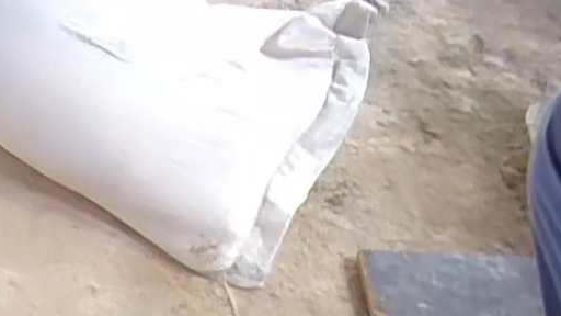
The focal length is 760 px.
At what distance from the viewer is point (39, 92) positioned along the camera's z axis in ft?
3.057

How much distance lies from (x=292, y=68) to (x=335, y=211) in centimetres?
21.8

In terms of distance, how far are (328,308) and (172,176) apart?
0.785 feet

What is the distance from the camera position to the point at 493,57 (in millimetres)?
1424

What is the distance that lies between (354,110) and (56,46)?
407 mm

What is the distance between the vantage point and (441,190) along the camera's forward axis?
1078 millimetres

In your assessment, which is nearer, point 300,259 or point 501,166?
point 300,259

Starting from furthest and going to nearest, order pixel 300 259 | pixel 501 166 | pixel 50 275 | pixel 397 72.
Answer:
pixel 397 72 → pixel 501 166 → pixel 300 259 → pixel 50 275

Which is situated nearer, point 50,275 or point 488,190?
point 50,275

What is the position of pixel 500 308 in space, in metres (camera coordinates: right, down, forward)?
(0.236, 0.166, 0.870)

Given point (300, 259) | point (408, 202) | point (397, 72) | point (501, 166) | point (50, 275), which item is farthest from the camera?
point (397, 72)

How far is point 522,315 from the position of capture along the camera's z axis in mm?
863

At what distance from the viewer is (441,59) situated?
1395 mm

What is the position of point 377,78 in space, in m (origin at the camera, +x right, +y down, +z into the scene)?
(0.155, -0.129, 1.294)

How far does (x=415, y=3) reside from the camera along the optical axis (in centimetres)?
161.7

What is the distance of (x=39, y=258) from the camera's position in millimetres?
857

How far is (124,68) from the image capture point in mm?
949

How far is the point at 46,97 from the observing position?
3.058 feet

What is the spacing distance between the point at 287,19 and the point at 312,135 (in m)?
0.229

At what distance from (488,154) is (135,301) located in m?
0.601

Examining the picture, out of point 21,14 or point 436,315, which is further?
point 21,14

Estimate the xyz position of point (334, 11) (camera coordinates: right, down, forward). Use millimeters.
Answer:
(76, -213, 1146)

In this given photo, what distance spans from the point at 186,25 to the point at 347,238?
0.364 meters
